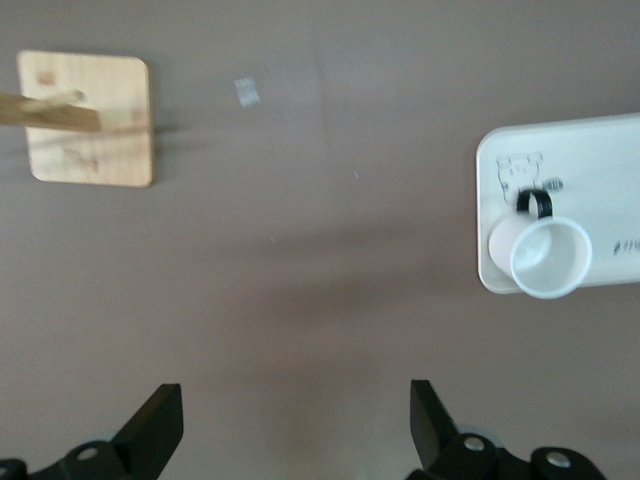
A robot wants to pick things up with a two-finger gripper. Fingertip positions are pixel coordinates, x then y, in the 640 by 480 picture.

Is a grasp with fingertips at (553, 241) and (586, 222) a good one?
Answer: Yes

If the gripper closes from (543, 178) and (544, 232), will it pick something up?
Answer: Yes

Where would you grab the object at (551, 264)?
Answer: [[551, 240], [568, 202]]

